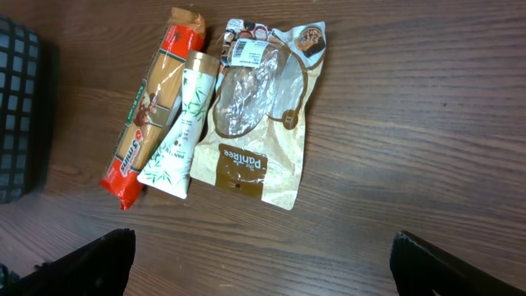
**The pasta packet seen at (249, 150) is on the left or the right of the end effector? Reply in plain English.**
Should be left.

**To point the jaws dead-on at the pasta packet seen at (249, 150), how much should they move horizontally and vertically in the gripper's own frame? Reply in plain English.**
In gripper coordinates, pointing the fingers straight at the pasta packet seen at (249, 150) calls for a shift of 1.6 centimetres left and 7.6 centimetres down.

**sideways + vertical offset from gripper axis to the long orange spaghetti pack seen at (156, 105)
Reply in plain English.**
Move the gripper 14.1 centimetres left and 2.7 centimetres down.

